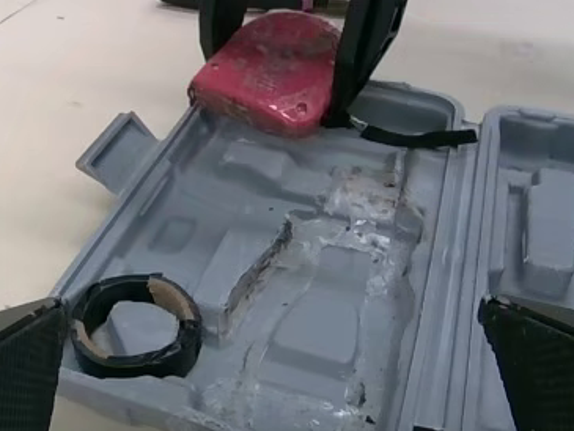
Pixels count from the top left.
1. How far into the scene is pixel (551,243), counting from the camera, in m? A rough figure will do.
Approx. 0.23 m
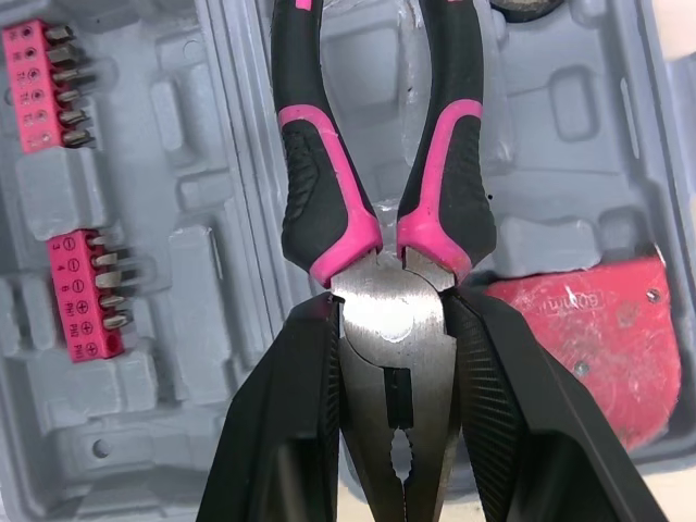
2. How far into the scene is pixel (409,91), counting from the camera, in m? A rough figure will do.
Approx. 0.15 m
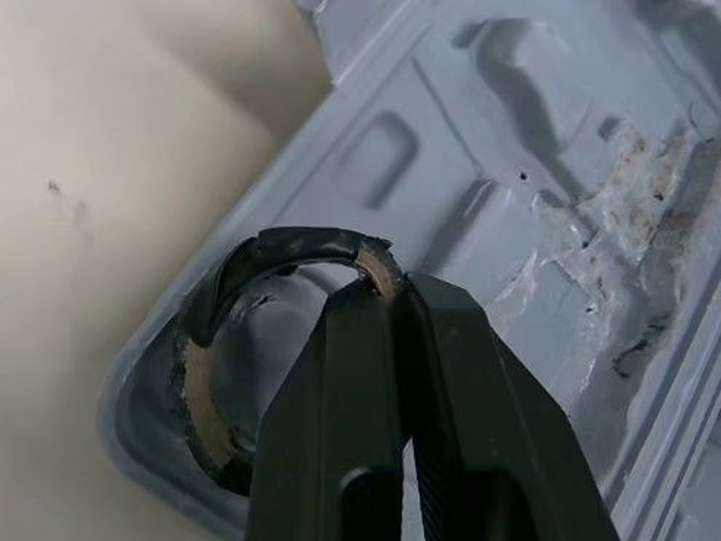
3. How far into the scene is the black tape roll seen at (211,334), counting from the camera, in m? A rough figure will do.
Approx. 0.09 m
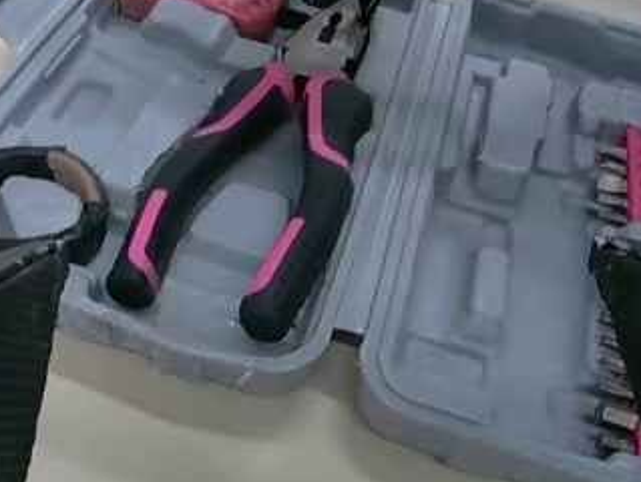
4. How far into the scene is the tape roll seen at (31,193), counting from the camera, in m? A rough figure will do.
Approx. 0.22 m
